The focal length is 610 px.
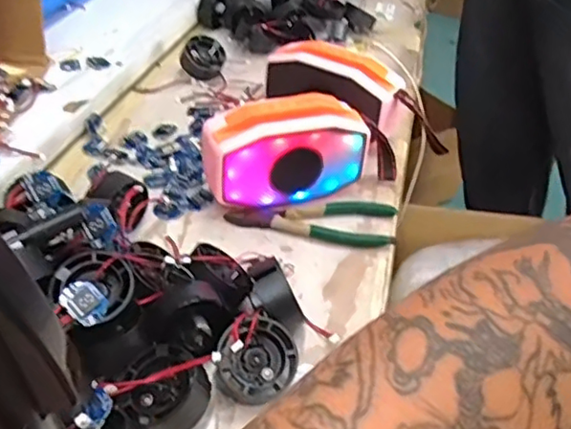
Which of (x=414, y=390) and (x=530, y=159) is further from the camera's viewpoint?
(x=530, y=159)

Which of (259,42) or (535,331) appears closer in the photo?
(535,331)

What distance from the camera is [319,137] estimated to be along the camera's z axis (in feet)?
1.768

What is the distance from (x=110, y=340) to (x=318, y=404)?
25.6 cm

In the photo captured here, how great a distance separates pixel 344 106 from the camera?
1.865ft

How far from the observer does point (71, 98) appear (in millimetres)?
632

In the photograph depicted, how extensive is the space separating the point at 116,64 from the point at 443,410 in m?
0.624

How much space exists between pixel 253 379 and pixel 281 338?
33 mm

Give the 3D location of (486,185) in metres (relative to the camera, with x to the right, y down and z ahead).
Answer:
(0.480, -0.070, 1.456)

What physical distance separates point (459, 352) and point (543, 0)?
0.961 metres

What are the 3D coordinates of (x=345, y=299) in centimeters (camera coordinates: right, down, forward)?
(4.8, 6.7, 48.2)

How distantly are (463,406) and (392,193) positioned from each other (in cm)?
44.1

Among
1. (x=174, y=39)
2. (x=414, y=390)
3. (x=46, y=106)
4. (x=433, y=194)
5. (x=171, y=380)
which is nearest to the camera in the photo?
(x=414, y=390)

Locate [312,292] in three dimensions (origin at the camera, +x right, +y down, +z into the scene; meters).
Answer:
(0.021, 0.062, 0.485)

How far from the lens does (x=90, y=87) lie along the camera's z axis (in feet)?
2.135

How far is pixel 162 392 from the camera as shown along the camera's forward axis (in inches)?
14.89

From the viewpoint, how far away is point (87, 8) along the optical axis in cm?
82.1

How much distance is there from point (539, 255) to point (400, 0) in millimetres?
893

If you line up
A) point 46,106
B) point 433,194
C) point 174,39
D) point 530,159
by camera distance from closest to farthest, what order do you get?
point 46,106 → point 174,39 → point 530,159 → point 433,194

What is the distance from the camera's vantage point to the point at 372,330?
0.201 metres

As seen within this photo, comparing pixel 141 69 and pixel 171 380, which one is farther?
pixel 141 69

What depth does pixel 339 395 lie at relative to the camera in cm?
17.6

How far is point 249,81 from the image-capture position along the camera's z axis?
2.444 ft
